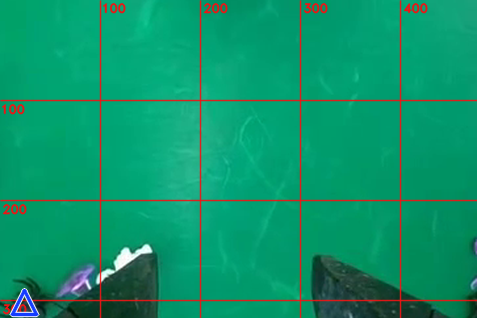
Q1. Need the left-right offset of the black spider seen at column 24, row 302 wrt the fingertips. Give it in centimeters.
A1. Close to 10.3 centimetres to the left.

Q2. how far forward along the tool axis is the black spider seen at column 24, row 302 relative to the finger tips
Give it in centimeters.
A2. That'd be 9.6 centimetres.

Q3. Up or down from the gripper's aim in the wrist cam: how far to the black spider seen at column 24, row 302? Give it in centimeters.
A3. Offset is 7.4 centimetres down.

